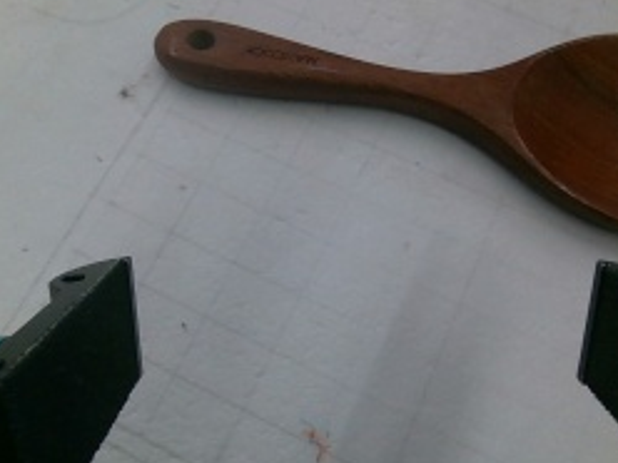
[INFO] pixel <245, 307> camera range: 17.0 centimetres
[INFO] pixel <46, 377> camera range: 7.0 centimetres
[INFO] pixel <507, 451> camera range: 15.7 centimetres
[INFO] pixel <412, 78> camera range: 18.7 centimetres
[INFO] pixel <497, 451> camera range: 15.7 centimetres
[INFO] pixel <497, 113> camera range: 18.2 centimetres
